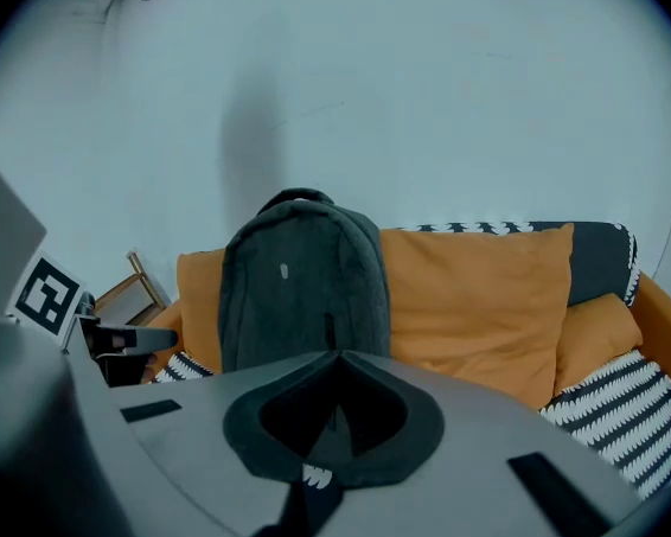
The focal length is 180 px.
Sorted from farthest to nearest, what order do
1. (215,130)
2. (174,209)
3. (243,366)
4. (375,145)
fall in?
(174,209) > (215,130) > (375,145) > (243,366)

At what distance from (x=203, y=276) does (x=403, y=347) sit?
0.525 metres

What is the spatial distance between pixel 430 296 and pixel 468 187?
0.245 meters

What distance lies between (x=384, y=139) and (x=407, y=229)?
192mm

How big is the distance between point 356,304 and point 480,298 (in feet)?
0.637

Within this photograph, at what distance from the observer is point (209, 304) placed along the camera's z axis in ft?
1.369

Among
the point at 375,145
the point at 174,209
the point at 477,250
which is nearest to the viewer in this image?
the point at 477,250

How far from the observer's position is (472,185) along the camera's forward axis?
0.289 metres

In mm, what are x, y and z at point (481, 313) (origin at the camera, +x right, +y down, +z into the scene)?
(218, 68, 220)

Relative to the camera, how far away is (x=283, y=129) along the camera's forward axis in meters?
0.346

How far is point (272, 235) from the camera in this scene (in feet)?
0.835

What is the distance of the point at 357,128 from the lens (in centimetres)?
30.9

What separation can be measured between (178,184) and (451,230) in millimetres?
886

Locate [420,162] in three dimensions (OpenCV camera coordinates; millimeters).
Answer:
(168, -210, 306)

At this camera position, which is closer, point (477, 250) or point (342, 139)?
point (477, 250)

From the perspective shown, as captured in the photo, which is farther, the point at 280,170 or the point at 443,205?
the point at 280,170

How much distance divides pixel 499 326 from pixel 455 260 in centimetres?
12.7

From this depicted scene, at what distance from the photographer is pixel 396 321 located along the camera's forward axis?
267 mm

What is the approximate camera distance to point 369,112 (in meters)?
0.286

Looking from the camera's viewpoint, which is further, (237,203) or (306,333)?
(237,203)

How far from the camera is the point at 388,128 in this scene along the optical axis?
0.293 meters

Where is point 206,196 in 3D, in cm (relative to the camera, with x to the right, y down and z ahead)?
(-43.2, -24.1, 50.4)

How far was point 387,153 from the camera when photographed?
317 mm
